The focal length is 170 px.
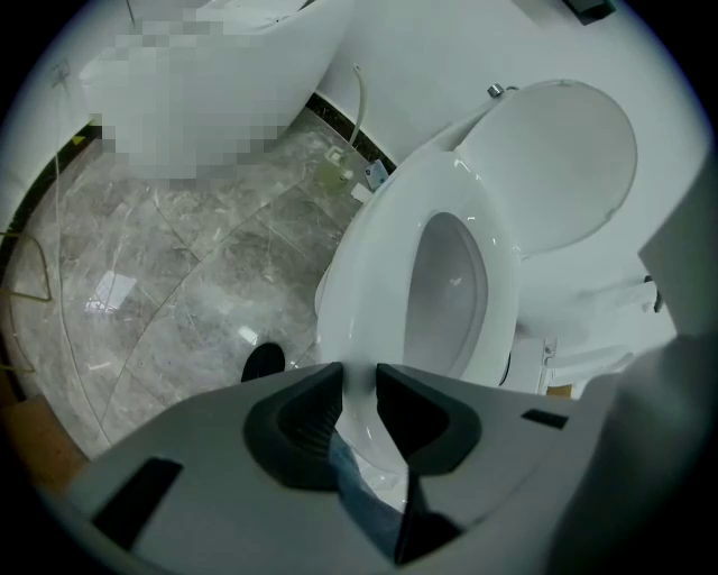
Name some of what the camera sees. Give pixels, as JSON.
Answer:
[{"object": "seat", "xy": [388, 258]}]

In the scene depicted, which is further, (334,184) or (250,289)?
(334,184)

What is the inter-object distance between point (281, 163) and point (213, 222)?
1.063 feet

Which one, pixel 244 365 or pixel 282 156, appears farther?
pixel 282 156

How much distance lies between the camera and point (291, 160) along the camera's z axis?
21.07 inches

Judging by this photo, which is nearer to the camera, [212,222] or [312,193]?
[212,222]

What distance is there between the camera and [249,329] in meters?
0.42

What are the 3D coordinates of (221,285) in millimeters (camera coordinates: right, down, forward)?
(-379, 2, 396)

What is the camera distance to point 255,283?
43.9 cm

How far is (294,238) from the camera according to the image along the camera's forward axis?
0.51 m

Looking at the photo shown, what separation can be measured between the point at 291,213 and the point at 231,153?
0.28 metres

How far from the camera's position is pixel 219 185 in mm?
410

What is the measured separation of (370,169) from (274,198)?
456 mm

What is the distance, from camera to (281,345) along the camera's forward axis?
0.45m

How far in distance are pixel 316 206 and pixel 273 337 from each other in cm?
45.8

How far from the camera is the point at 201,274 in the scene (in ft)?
1.24

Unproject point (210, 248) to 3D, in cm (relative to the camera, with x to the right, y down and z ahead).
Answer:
(-42.9, -10.5, 39.4)

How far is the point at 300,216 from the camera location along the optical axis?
52.6 centimetres
